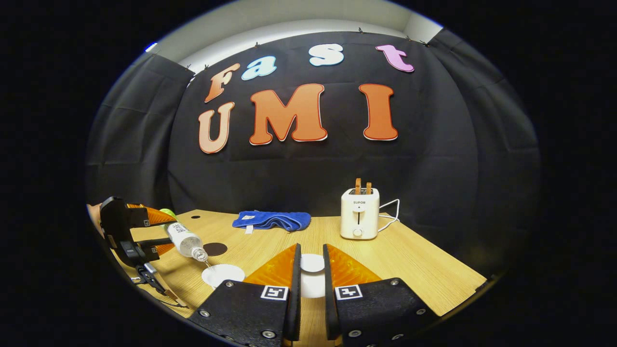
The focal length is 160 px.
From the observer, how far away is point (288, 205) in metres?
0.69

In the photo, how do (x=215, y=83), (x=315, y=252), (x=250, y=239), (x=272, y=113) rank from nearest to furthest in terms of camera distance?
1. (x=315, y=252)
2. (x=250, y=239)
3. (x=272, y=113)
4. (x=215, y=83)

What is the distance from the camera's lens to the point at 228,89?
2.260ft

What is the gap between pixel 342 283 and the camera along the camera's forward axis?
0.08m

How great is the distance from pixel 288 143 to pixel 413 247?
0.63 m

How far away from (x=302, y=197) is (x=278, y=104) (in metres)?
0.49

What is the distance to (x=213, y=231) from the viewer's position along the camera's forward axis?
513 millimetres

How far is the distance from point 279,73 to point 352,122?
0.49 meters

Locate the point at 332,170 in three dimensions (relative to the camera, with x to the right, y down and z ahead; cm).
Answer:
(9.4, -2.9, 62.6)

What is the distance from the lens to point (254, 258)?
34.8cm

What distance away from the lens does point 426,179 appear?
512 millimetres

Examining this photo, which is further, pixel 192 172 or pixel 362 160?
pixel 192 172

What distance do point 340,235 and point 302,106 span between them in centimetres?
60.1

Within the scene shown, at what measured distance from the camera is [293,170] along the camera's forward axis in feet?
2.16

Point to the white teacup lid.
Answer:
(312, 263)

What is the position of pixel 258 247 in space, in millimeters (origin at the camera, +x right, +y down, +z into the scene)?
(-160, 249, 416)

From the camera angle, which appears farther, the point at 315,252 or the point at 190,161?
the point at 190,161

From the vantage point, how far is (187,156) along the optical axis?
76.2 centimetres
